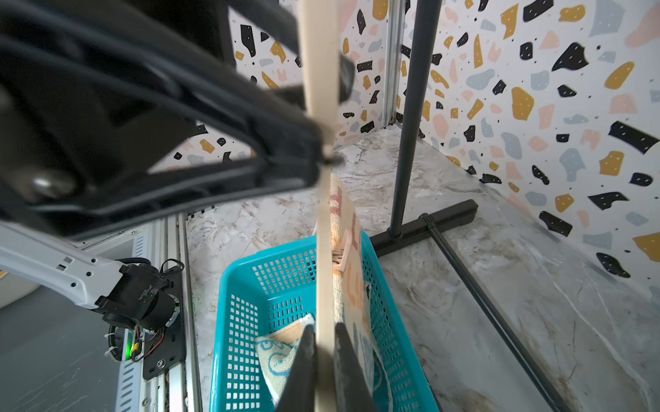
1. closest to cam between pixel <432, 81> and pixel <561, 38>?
Pixel <561, 38>, it seems.
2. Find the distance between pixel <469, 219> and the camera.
Somewhere near 504 millimetres.
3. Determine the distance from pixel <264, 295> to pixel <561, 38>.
Approximately 658 millimetres.
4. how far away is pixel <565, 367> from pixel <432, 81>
About 605 millimetres, straight-line.
